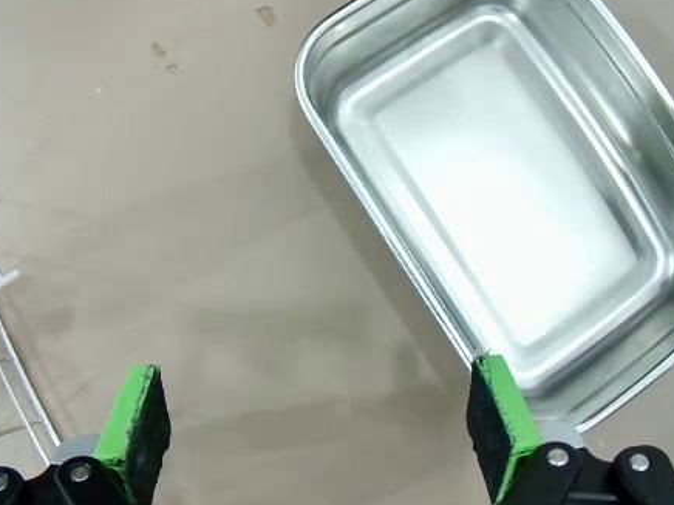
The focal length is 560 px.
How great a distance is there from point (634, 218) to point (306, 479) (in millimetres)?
196

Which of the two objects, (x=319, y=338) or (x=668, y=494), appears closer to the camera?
(x=668, y=494)

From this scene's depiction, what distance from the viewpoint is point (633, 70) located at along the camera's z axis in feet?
0.650

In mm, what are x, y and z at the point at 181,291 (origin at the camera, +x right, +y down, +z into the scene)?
(-73, 19, 256)

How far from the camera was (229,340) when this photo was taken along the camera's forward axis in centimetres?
25.3

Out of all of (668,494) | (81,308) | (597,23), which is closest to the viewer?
(668,494)

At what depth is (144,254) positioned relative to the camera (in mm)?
259

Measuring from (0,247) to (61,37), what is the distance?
12.2 centimetres

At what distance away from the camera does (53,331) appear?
0.857ft

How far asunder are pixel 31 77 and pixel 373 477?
27.6cm

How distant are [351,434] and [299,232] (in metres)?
0.096

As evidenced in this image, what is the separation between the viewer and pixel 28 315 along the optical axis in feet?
0.862

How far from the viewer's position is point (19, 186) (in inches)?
10.51

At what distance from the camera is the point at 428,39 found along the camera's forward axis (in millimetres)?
252

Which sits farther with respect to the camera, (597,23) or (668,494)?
(597,23)

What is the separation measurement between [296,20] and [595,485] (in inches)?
9.43

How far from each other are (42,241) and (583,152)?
0.273 meters

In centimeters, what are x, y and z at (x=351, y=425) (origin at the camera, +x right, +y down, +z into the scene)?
(0.7, 7.9, 24.7)

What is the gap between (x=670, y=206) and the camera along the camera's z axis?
225mm

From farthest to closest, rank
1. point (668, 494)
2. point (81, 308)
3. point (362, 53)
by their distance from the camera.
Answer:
point (81, 308)
point (362, 53)
point (668, 494)

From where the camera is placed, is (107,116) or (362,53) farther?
(107,116)

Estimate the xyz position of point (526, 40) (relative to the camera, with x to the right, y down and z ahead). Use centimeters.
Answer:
(9.3, -10.1, 24.8)

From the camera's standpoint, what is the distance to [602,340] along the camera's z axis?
0.777 ft
